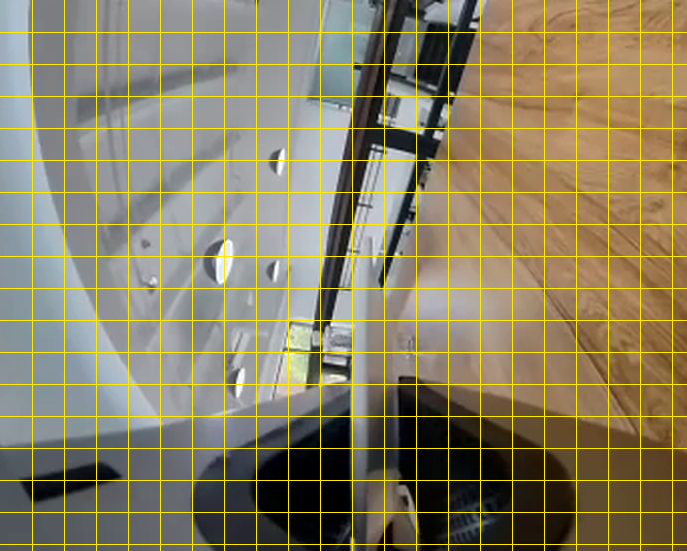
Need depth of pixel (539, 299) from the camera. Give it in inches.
10
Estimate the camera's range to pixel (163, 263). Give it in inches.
142
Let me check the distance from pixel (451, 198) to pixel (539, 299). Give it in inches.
13
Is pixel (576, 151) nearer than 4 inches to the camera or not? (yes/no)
no
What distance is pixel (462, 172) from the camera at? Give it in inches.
19
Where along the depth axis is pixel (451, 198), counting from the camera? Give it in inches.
21
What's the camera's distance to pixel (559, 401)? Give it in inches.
8
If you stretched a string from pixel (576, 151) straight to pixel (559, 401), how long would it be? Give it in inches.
9
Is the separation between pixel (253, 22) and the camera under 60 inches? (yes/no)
no
